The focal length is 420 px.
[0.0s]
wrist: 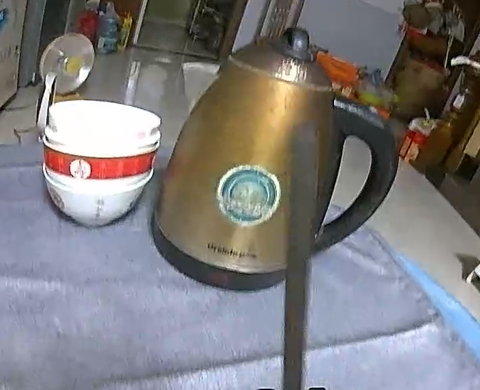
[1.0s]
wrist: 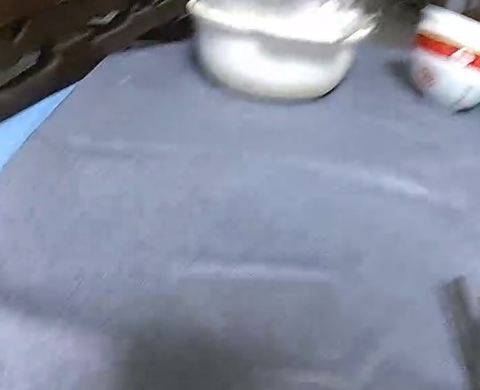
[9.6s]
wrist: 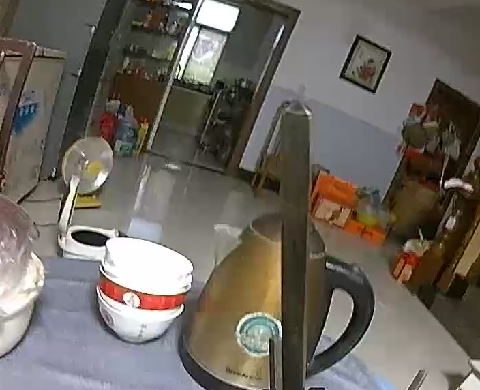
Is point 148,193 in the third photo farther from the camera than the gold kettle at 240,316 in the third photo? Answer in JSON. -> {"estimate": true}
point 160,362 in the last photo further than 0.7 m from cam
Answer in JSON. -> {"estimate": false}
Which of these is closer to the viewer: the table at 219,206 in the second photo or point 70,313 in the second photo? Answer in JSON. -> {"estimate": "point 70,313 in the second photo"}
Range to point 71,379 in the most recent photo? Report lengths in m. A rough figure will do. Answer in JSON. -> {"estimate_m": 0.4}
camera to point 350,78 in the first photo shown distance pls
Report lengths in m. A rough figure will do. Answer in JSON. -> {"estimate_m": 4.1}
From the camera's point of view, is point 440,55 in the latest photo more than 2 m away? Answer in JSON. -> {"estimate": true}
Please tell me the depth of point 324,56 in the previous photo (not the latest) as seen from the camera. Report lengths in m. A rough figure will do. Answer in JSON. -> {"estimate_m": 0.4}
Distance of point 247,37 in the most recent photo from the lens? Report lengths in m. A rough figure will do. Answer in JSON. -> {"estimate_m": 4.6}
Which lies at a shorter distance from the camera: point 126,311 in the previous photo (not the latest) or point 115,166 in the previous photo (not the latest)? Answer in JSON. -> {"estimate": "point 126,311 in the previous photo (not the latest)"}
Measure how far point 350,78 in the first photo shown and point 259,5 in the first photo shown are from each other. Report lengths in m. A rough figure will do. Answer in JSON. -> {"estimate_m": 1.2}
